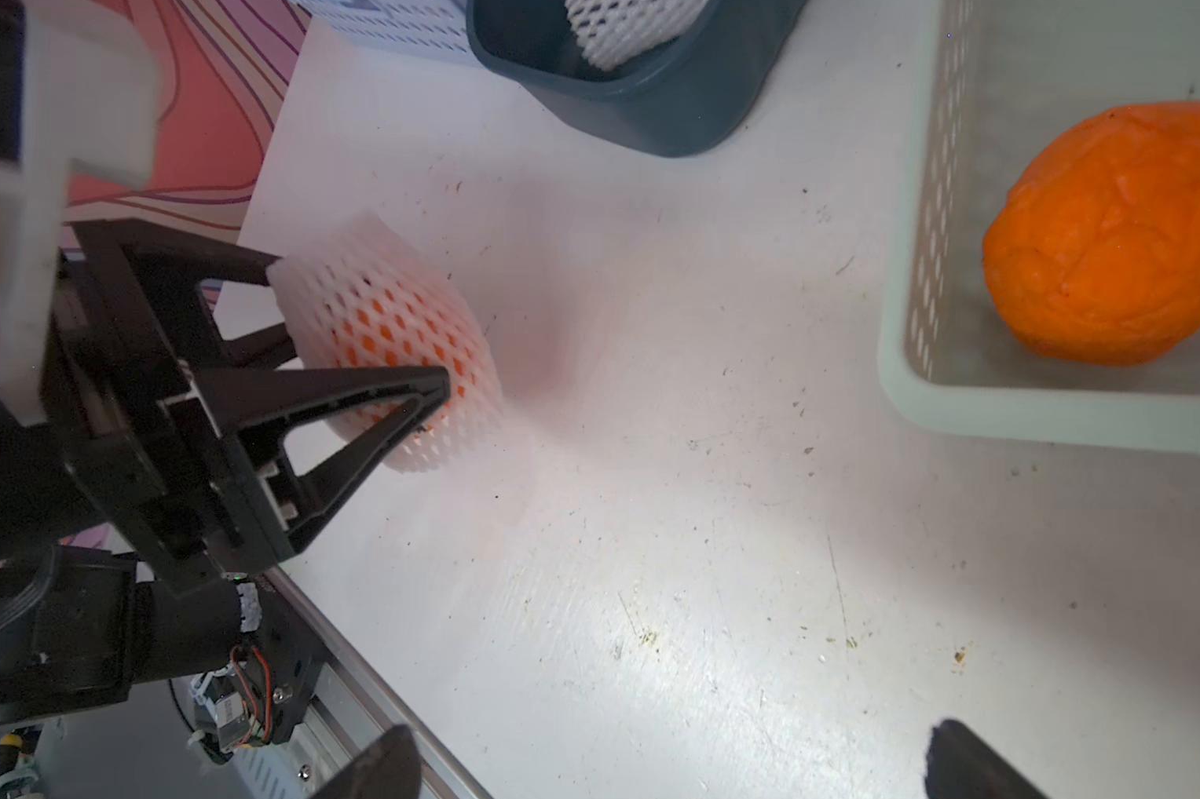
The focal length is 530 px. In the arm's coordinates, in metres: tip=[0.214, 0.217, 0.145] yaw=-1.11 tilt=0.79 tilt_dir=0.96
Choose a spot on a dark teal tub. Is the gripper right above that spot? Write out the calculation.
Dark teal tub: at (667, 112)
Where the gripper would land: (829, 654)
Error right in the picture: about -0.050 m
Error up in the picture: about 0.219 m
Picture right, in the arm's axes = (cos(yaw), sin(yaw)) = (cos(-1.11), sin(-1.11)) = (0.445, -0.896)
Picture up, in the arm's axes = (-sin(yaw), cos(yaw)) = (0.896, 0.445)
Move = error right * picture right + error up * picture up = -0.050 * (0.445, -0.896) + 0.219 * (0.896, 0.445) = (0.174, 0.142) m
New position = tip + move = (0.214, 0.217) + (0.174, 0.142) = (0.388, 0.359) m
Distance to move = sqrt(0.174^2 + 0.142^2) = 0.225 m
Lined up (within 0.02 m)? 0.225 >= 0.02, so no
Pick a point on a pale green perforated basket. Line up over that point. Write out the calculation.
Pale green perforated basket: at (929, 226)
Where the gripper would land: (829, 654)
Error right in the picture: about 0.050 m
Error up in the picture: about 0.124 m
Picture right, in the arm's axes = (cos(yaw), sin(yaw)) = (cos(-1.11), sin(-1.11)) = (0.445, -0.896)
Picture up, in the arm's axes = (-sin(yaw), cos(yaw)) = (0.896, 0.445)
Move = error right * picture right + error up * picture up = 0.050 * (0.445, -0.896) + 0.124 * (0.896, 0.445) = (0.133, 0.010) m
New position = tip + move = (0.214, 0.217) + (0.133, 0.010) = (0.347, 0.227) m
Distance to move = sqrt(0.133^2 + 0.010^2) = 0.133 m
Lined up before moving (within 0.02 m)? 0.133 >= 0.02, so no
